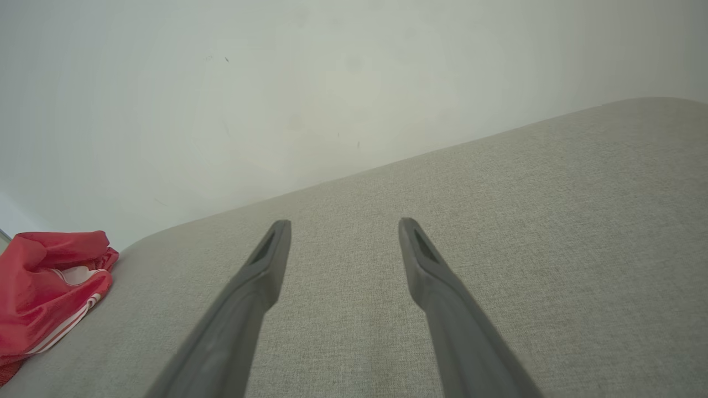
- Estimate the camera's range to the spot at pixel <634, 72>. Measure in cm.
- It's about 46.5cm away.
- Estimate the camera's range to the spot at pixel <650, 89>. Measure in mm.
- 475mm, roughly.
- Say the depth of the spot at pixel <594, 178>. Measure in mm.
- I'd say 249mm.
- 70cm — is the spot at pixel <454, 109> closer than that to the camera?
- Yes
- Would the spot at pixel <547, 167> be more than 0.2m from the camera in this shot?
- Yes
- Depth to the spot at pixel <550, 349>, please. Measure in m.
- About 0.158m from the camera.
